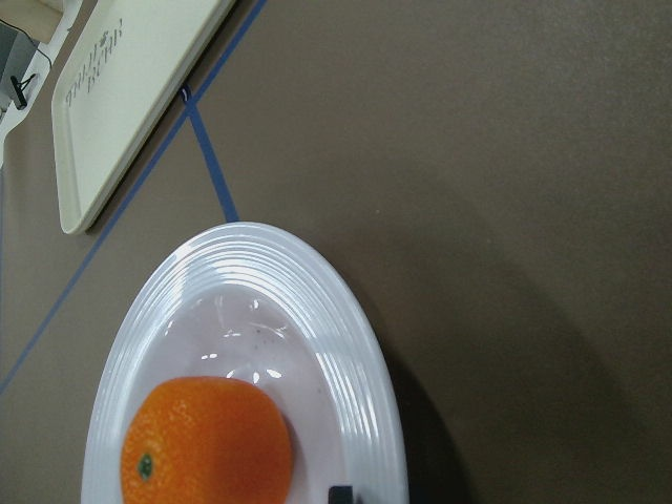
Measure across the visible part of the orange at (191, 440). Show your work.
Physical size ≈ 6.3 cm
Edge pixels: (125, 440), (289, 440)
Size in the image = 289 − 125 = 164 px
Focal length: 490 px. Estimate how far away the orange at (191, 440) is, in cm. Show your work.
Depth = focal length × physical size / size in the image = 490 × 6.3 / 164 = 18.8 cm
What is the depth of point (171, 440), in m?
0.17
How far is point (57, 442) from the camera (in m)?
0.39
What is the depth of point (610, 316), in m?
0.15
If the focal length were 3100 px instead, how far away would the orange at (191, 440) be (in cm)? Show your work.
Depth = focal length × physical size / size in the image = 3100 × 6.3 / 164 = 119.1 cm
